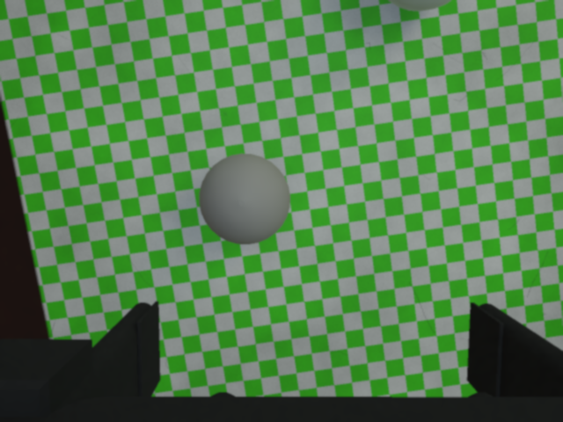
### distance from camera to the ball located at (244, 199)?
The ball located at (244, 199) has a depth from the camera of 0.241 m.

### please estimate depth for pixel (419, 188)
Pixel (419, 188) appears at a camera distance of 0.292 m.

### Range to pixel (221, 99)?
Looking through the camera, pixel (221, 99) is about 0.285 m away.

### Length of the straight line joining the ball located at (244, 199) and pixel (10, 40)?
The vector from the ball located at (244, 199) to pixel (10, 40) has a length of 0.175 m.

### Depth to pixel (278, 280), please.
The distance from the camera to pixel (278, 280) is 0.297 m.

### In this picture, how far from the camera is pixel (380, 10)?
The depth at pixel (380, 10) is 0.281 m.

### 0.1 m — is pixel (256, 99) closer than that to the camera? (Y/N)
N.

